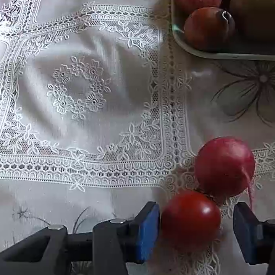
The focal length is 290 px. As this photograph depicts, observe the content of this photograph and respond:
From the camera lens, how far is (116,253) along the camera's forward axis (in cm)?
8.1

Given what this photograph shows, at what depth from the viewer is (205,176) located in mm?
159

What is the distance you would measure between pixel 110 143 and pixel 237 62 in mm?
106

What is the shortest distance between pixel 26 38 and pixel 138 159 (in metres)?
0.142

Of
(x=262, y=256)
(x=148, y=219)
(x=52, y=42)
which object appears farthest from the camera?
(x=52, y=42)

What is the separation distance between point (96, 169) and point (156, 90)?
0.223 feet

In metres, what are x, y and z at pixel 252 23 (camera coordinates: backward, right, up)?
(-0.177, 0.077, 0.081)

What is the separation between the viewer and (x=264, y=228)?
9.6 cm

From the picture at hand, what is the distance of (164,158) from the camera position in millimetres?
189

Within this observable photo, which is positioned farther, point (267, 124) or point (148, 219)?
point (267, 124)

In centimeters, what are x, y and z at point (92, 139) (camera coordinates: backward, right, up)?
(-19.5, -3.1, -0.1)

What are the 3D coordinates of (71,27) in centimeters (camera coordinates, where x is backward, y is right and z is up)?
(-21.3, -5.6, 8.6)

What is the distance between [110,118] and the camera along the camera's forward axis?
0.201 metres

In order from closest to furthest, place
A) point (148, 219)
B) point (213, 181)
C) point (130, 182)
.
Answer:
point (148, 219)
point (213, 181)
point (130, 182)

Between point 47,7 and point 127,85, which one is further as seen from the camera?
point 47,7

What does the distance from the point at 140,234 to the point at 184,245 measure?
6.1 centimetres

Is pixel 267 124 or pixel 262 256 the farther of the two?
pixel 267 124

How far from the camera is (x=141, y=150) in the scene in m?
0.192

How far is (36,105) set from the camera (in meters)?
0.197

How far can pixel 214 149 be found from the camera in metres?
0.160

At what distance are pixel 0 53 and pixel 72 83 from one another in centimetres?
8.2

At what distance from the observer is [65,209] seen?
16.6 cm

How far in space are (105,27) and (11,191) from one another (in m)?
0.132
